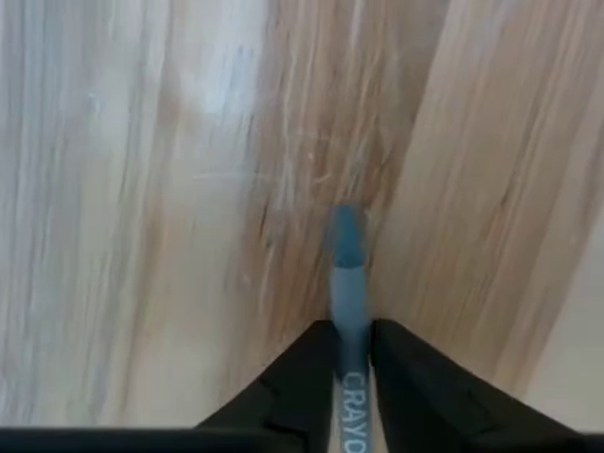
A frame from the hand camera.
To point my fingers straight at the grey-blue crayon, up or down in my image? Format: JSON
Answer:
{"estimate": "up"}
Lateral shift needed to align the end effector with the grey-blue crayon? Give it in inches. Format: JSON Count right as positive.
Answer:
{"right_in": -0.1}
The grey-blue crayon is how far from the camera? Give it in inches. Format: JSON
Answer:
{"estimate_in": 4.0}
